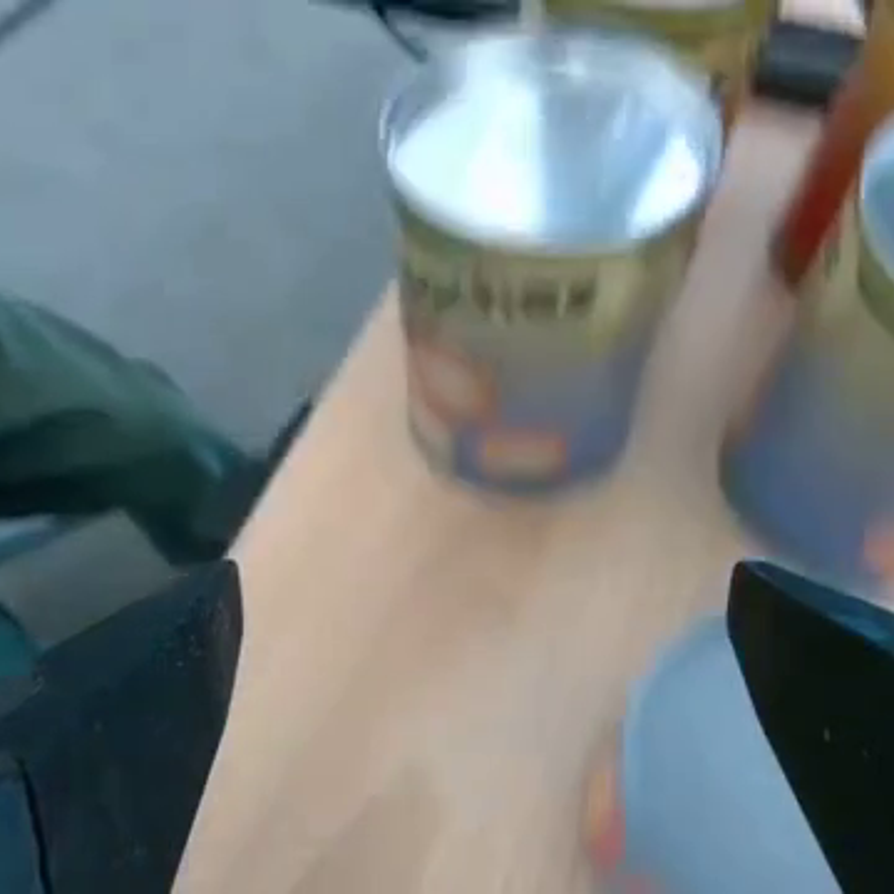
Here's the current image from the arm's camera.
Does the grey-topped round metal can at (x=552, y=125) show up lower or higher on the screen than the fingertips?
The grey-topped round metal can at (x=552, y=125) is higher in the 2D image.

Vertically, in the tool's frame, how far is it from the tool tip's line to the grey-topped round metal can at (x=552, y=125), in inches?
Estimate: 2.4 in up.

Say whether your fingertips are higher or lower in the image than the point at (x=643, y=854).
The fingertips are higher in the image.

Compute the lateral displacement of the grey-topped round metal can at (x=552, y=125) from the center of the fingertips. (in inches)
Estimate: 0.6 in right.

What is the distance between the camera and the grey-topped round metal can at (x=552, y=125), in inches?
The grey-topped round metal can at (x=552, y=125) sits about 6.4 in away.

